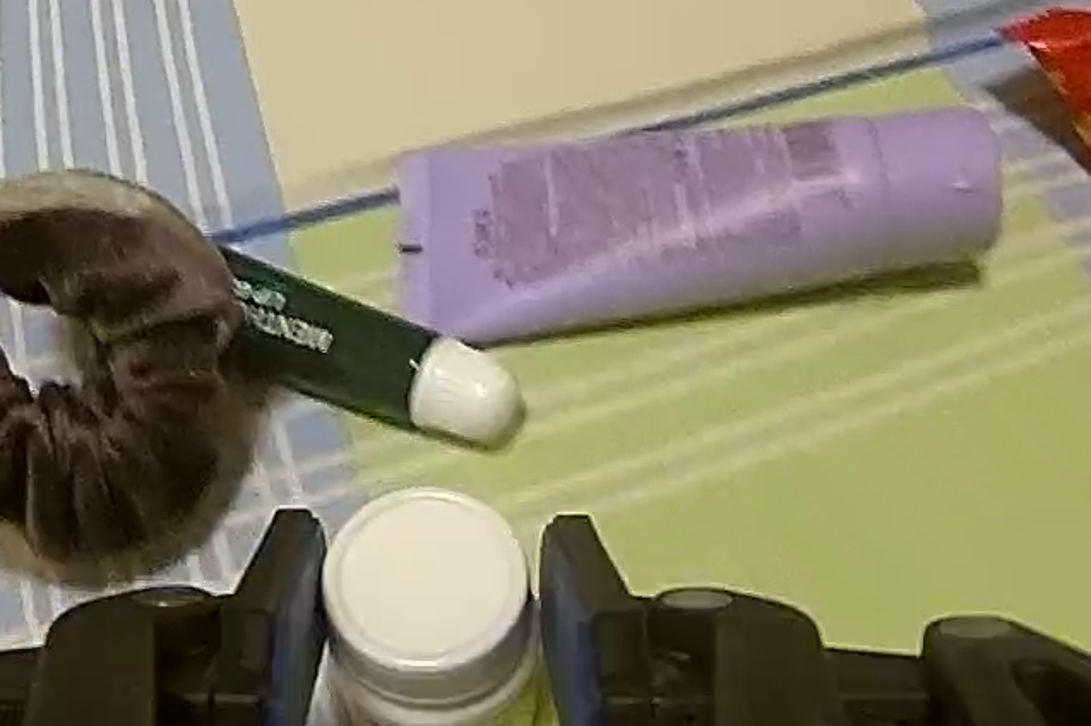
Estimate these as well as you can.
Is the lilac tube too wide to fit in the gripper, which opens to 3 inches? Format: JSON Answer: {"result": false}
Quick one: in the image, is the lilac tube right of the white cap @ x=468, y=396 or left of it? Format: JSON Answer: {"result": "right"}
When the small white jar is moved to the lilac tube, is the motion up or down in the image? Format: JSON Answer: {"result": "up"}
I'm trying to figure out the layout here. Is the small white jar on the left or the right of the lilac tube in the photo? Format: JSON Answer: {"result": "left"}
